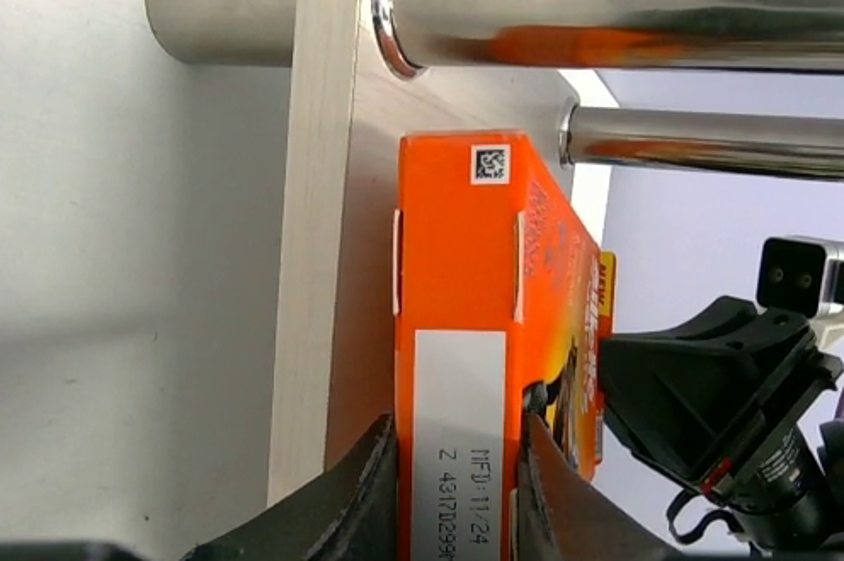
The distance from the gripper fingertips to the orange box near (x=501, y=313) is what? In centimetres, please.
Roughly 3.7 cm
